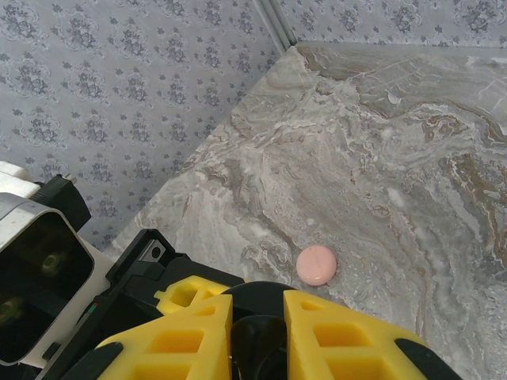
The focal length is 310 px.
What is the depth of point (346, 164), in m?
0.455
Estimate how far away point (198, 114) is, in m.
0.726
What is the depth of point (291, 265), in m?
0.407
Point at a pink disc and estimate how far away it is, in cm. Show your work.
Pixel: (317, 265)
Edge pixels: (296, 265), (337, 265)
Size in the image = 337 - 296 = 41 px
True size ≈ 4.8 cm
Distance from the camera = focal length × true size / size in the image = 310 × 4.8 / 41 = 36.3 cm
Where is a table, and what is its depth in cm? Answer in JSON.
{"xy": [396, 158], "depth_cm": 41.7}
